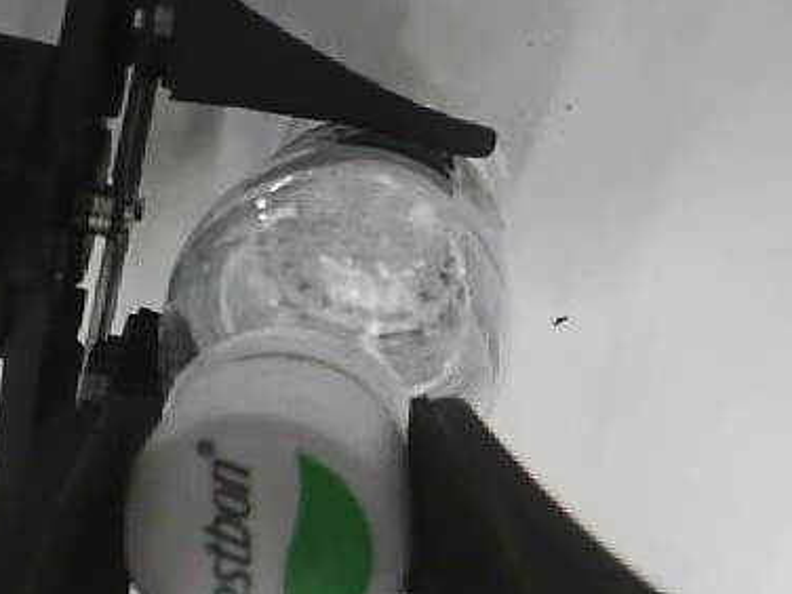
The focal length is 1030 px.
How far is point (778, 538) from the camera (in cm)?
27.9
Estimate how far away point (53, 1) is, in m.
0.273
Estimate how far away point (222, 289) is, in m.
0.161
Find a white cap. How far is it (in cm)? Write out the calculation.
Pixel: (266, 525)
Opposite edges: (129, 502), (407, 502)
Size in pixels = 407 - 129 = 278 px
Actual size ≈ 2.8 cm
Distance = focal length × actual size / size in pixels = 1030 × 2.8 / 278 = 10.4 cm
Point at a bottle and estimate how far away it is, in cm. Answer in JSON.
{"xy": [335, 293], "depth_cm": 15.8}
